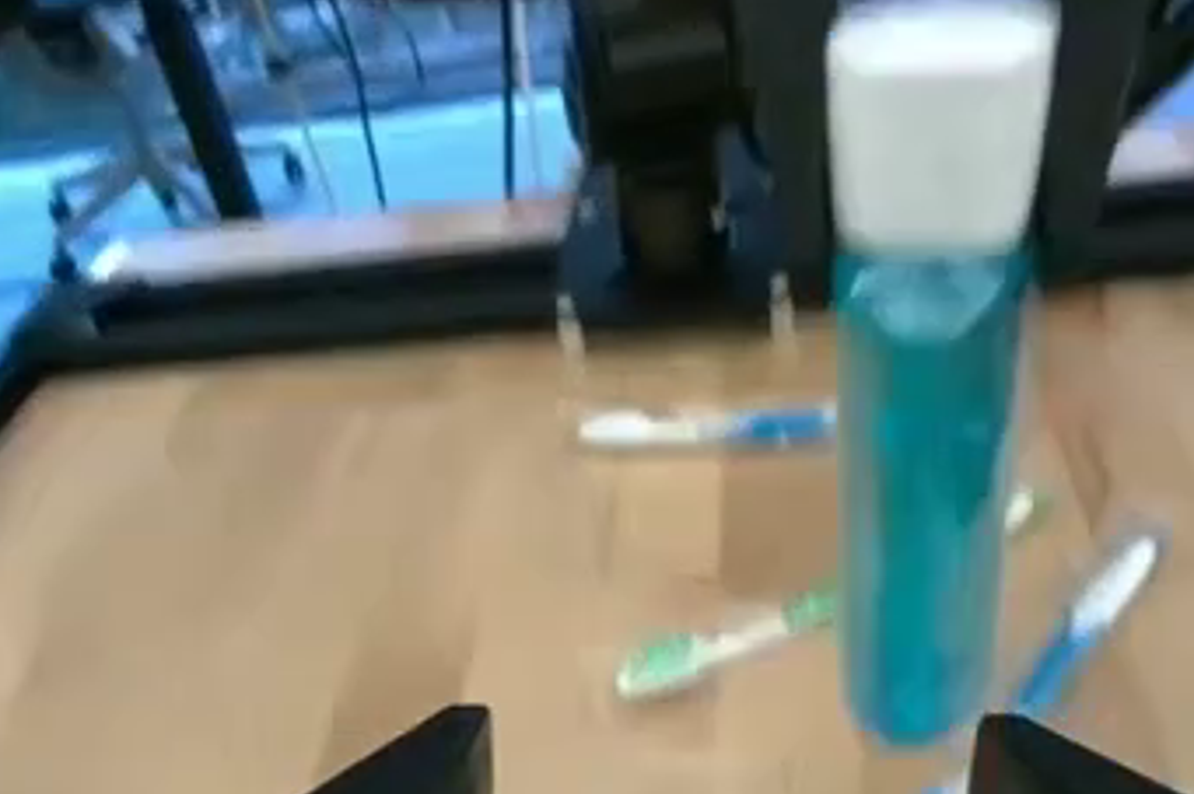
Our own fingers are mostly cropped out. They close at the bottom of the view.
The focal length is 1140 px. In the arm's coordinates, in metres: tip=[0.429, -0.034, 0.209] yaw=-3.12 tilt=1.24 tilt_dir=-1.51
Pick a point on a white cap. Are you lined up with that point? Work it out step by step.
White cap: at (943, 54)
Spot straight below the gripper: below the image
Offset right in the image ≈ 0.027 m
Offset up in the image ≈ 0.043 m
Image right, in the arm's axes = (cos(yaw), sin(yaw)) = (cos(-3.12), sin(-3.12)) = (-1.000, -0.022)
Image up, in the arm's axes = (-sin(yaw), cos(yaw)) = (0.022, -1.000)
Move = offset right × image right + offset up × image up = 0.027 × (-1.000, -0.022) + 0.043 × (0.022, -1.000) = (-0.026, -0.044) m
New position = tip + move = (0.429, -0.034) + (-0.026, -0.044) = (0.403, -0.078) m
Length of the move = √((-0.026)² + (-0.044)²) = 0.051 m
Lined up (within 0.02 m)? 0.051 ≥ 0.02, so no
